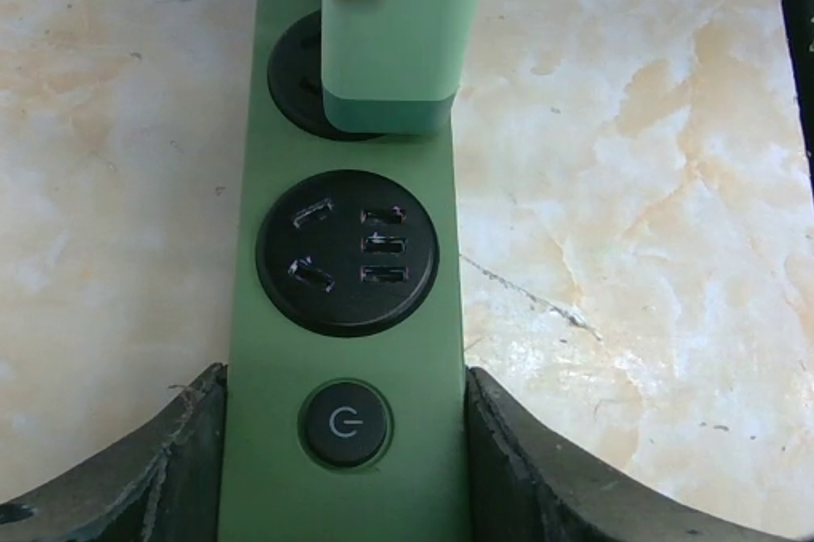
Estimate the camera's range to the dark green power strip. Its depth is about 0.120 metres.
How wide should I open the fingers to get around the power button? Looks like 0.016 metres.
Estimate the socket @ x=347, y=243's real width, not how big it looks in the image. Probably around 0.036 metres.
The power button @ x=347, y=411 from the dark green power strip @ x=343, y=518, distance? About 0.019 metres.
